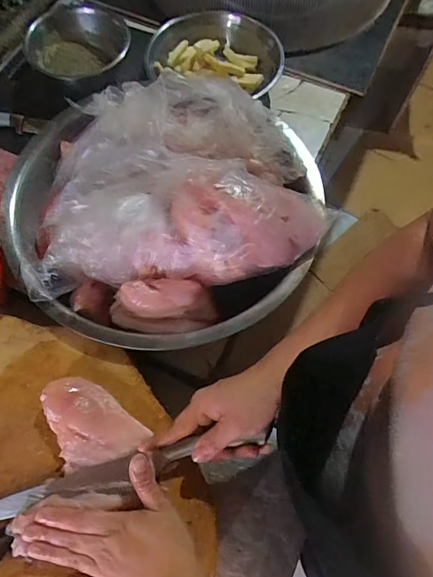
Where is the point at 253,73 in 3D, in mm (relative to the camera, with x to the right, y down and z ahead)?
(72, -420, 823)

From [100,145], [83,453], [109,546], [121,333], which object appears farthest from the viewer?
[100,145]

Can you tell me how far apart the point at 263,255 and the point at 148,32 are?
72.7 cm

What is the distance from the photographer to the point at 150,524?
0.366 m

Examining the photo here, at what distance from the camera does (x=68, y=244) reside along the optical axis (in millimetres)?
472

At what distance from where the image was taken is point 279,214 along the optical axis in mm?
475

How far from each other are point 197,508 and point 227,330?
0.193m

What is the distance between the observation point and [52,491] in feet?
1.318

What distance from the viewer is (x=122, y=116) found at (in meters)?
0.582

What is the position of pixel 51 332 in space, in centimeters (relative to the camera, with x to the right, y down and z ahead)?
(-19.8, 5.4, 48.1)

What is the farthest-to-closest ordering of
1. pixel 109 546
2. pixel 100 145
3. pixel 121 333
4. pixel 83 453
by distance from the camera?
pixel 100 145
pixel 121 333
pixel 83 453
pixel 109 546

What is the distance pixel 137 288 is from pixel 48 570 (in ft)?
0.995

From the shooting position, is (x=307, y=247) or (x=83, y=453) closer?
(x=83, y=453)

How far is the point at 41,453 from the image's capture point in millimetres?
424

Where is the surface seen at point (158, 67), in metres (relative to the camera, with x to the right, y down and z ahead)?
(-0.110, -0.415, 0.781)

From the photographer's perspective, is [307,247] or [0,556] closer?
[0,556]

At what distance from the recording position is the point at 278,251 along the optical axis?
1.634 ft

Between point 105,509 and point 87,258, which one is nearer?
point 105,509

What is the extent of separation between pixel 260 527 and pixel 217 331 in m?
0.247

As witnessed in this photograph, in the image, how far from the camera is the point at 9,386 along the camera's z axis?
458 mm

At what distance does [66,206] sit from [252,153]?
272 mm

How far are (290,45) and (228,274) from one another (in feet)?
2.744

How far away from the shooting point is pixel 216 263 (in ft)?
1.582
